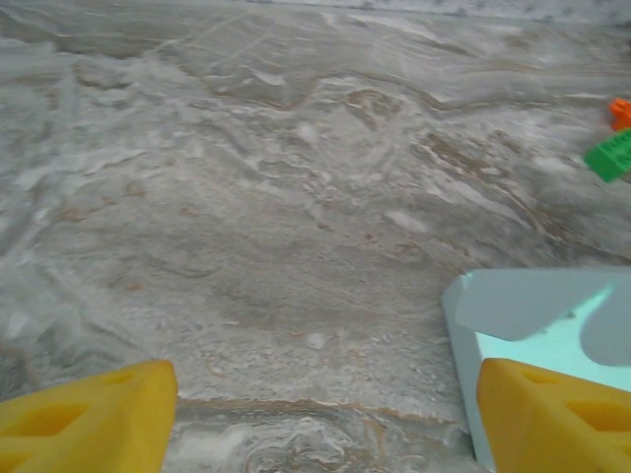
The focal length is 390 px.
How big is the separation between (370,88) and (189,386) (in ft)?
0.95

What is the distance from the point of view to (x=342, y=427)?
22.2 centimetres

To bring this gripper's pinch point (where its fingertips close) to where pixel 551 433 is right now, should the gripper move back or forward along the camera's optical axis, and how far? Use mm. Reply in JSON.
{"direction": "back", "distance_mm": 28}

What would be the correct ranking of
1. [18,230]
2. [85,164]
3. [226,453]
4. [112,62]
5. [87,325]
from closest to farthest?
1. [226,453]
2. [87,325]
3. [18,230]
4. [85,164]
5. [112,62]

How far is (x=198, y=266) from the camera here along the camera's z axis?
0.843 feet

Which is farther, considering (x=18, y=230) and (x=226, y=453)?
(x=18, y=230)

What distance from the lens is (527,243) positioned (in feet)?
0.98

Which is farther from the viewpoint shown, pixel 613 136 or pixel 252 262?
pixel 613 136

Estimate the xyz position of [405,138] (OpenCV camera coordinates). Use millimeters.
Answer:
(74, -85, 333)

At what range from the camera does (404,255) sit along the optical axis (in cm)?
27.9

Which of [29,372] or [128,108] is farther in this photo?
[128,108]

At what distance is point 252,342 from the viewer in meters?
0.24

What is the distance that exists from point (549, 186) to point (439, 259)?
0.13 metres

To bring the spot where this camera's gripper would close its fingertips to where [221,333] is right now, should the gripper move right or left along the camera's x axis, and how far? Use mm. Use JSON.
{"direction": "left", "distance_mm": 62}

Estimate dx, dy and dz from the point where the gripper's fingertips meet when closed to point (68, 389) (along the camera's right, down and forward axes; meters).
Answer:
(-0.050, -0.005, -0.018)

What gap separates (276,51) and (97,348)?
293 millimetres

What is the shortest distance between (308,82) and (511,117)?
0.19 m

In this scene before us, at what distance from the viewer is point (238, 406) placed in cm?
22.0

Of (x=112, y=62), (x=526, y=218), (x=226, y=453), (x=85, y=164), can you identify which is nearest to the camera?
(x=226, y=453)

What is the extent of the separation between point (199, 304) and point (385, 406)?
131mm

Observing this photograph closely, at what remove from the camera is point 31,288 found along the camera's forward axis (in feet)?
0.78

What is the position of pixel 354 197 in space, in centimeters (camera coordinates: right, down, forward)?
(2.6, -3.0, 29.8)

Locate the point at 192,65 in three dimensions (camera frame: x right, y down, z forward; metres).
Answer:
(-0.114, -0.153, 0.343)

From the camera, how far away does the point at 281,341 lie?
241 millimetres

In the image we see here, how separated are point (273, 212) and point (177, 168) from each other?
8.1cm

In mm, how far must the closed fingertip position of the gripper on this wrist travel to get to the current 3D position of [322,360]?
151

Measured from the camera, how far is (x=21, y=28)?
340 mm
